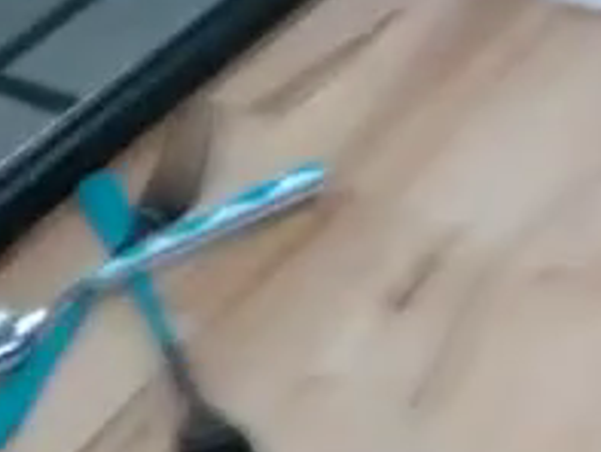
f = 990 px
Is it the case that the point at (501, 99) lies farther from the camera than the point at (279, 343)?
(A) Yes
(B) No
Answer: (A)
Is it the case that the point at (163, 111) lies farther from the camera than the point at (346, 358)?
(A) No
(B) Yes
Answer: (B)
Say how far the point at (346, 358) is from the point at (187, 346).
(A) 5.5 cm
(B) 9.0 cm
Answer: (A)
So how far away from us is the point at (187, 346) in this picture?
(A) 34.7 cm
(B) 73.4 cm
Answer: (A)
